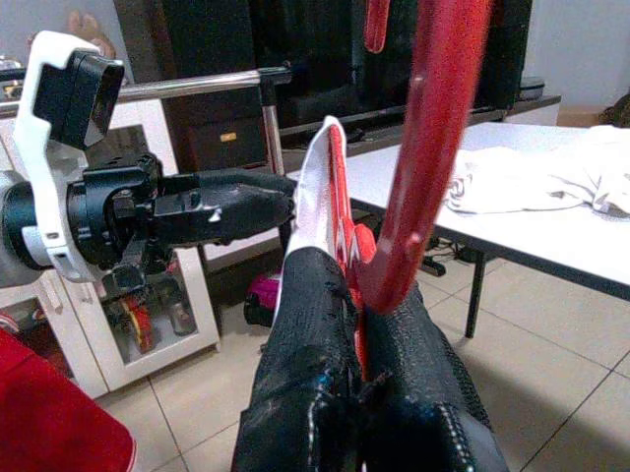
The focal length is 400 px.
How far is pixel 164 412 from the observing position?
1.07 m

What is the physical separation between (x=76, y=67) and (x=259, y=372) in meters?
0.16

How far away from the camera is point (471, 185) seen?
52.0cm

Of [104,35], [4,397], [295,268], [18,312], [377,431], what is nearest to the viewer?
[377,431]

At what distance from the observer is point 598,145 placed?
21.64 inches

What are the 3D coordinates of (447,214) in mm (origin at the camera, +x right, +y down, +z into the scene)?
(171, -23, 516)

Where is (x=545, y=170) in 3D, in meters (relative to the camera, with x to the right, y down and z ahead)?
(0.312, -0.085, 0.536)

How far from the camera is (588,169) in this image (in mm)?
510

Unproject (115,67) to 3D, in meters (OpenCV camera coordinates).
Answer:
(-0.088, -0.073, 0.173)

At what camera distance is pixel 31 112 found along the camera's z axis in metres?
0.16

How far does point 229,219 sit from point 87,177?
0.07m

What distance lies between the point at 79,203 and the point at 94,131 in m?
0.03

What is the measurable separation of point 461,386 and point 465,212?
486 mm

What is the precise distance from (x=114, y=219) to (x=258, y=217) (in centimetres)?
6.6

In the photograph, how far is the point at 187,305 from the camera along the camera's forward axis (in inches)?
47.81

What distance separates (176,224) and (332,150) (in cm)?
7.7

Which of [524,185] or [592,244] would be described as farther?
[524,185]

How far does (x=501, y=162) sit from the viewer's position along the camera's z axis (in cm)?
55.6

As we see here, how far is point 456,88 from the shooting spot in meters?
0.05

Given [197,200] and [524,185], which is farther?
[524,185]

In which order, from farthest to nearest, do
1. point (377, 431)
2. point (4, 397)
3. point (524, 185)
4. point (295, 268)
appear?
point (524, 185) > point (4, 397) > point (295, 268) > point (377, 431)

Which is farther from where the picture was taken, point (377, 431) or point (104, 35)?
point (104, 35)

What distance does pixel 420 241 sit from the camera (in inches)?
2.47
